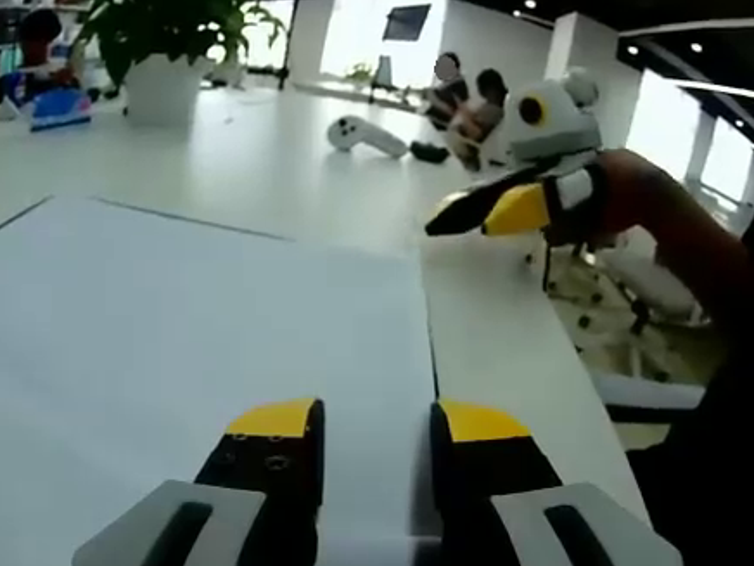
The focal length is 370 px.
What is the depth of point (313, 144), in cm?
57.1
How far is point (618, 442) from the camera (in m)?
0.13
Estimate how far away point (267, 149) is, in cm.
48.9
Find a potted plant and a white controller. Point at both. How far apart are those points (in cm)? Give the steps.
Potted plant: at (165, 26), depth ≈ 42.6 cm
White controller: at (365, 137), depth ≈ 56.4 cm
Gap across the image ≈ 35.4 cm
Depth gap = 56.4 - 42.6 = 13.8 cm
Total distance = √(gap across the image² + depth gap²) = √(35.4² + 13.8²) = 38.0 cm
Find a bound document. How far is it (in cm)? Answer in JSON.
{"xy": [165, 347], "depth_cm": 12.9}
